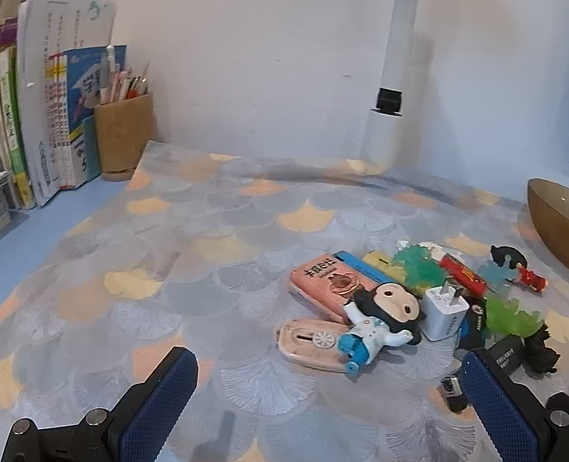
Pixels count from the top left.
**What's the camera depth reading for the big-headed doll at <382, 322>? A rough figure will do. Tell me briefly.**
It's 18 centimetres away.

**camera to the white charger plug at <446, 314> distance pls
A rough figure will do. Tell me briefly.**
Somewhere near 18 centimetres.

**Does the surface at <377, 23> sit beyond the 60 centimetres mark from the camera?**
Nope

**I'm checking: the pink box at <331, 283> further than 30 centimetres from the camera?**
Nope

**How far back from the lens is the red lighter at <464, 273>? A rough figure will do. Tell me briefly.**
22 centimetres.

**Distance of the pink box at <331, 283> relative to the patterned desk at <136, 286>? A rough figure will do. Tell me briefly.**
I get 15 centimetres.

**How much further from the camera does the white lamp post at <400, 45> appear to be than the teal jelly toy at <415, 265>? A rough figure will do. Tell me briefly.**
The gap is 8 centimetres.

